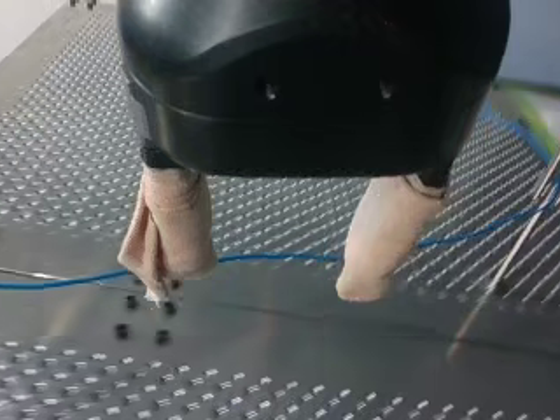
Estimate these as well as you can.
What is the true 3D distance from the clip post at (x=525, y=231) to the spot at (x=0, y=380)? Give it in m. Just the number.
0.443

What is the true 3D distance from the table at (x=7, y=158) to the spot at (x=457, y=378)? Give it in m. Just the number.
0.467

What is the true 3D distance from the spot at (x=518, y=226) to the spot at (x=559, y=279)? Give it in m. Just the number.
0.088

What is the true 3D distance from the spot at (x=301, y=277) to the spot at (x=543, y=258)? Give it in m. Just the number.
0.289

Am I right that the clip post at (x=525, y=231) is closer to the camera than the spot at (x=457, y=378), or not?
no

